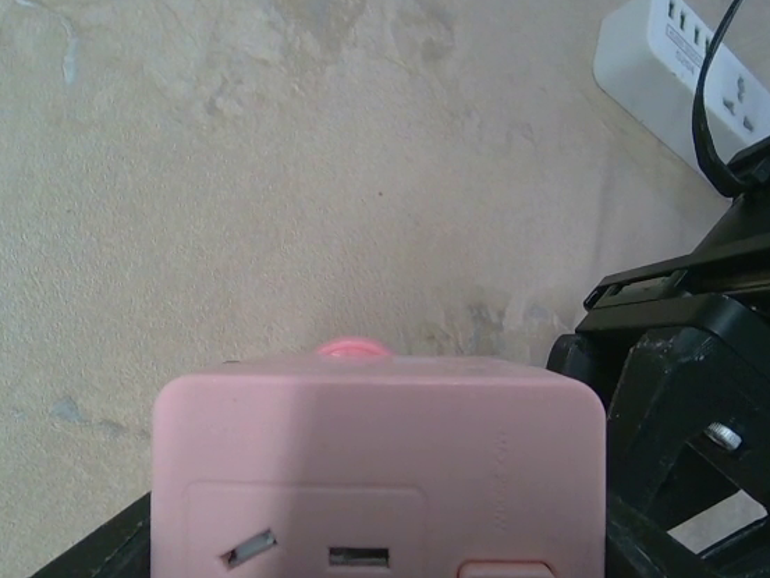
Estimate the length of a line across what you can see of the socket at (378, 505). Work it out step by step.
True span ≈ 5.8 cm
Edge pixels: (152, 505), (603, 505)
Span in the image = 603 - 152 = 451 px
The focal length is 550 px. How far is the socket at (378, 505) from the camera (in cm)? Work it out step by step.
Distance from the camera = focal length × true span / span in the image = 550 × 5.8 / 451 = 7.1 cm
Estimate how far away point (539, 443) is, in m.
0.069
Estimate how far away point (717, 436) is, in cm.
11.4
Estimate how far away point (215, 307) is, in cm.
16.4
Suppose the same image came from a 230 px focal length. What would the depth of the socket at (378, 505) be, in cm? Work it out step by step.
Distance from the camera = focal length × true span / span in the image = 230 × 5.8 / 451 = 3.0 cm
